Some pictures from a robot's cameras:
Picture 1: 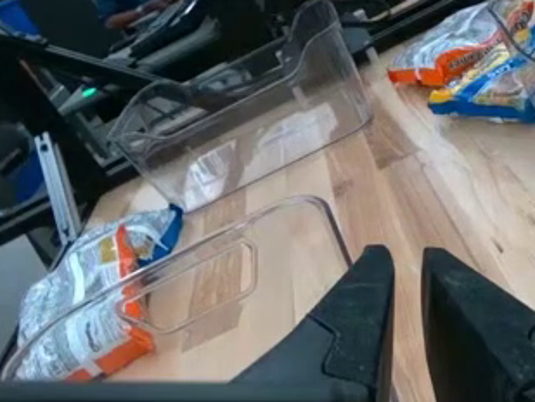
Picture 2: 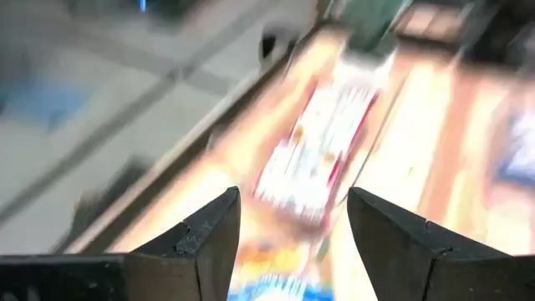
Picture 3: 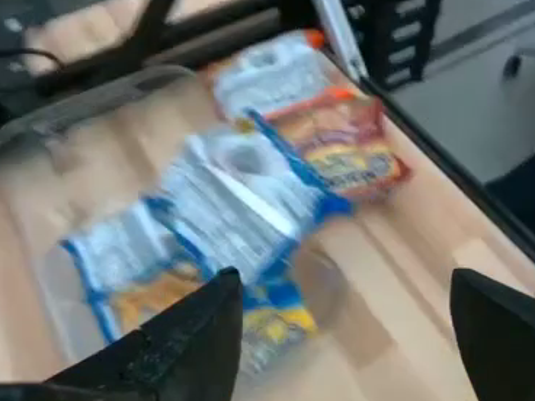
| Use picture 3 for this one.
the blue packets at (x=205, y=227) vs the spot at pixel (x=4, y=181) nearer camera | the blue packets at (x=205, y=227) |
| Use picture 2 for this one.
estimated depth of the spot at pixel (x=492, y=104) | 460 millimetres |
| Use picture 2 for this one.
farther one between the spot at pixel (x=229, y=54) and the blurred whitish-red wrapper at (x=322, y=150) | the spot at pixel (x=229, y=54) |
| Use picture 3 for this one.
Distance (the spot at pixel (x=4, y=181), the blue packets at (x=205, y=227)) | 233 millimetres |
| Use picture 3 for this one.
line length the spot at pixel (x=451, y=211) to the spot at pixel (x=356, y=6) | 304 millimetres |
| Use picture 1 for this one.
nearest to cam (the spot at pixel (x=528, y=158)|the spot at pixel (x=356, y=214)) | the spot at pixel (x=528, y=158) |
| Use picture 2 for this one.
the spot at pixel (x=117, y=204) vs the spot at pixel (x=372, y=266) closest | the spot at pixel (x=372, y=266) |
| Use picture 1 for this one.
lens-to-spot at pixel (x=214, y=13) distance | 1170 millimetres |
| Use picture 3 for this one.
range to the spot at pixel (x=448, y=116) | 1580 millimetres |
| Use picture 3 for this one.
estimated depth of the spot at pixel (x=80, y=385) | 59 millimetres |
